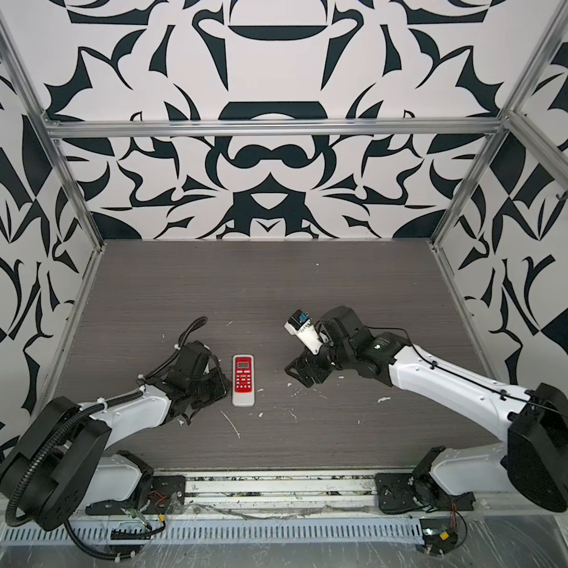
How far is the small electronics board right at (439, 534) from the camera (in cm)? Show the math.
Actual size ~ 6.9 cm
Opposite edges: (421, 534), (457, 534)
Size in pixels = 457 - 421 = 36 px
Focal length ~ 360 px
Distance = focal length * actual size / size in pixels = 360 * 6.9 / 36 = 69.0 cm
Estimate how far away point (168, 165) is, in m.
1.053
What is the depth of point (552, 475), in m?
0.415
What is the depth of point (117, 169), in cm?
105.5
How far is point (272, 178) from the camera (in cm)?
109.3
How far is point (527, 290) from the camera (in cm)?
87.3
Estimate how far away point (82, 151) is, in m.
1.010
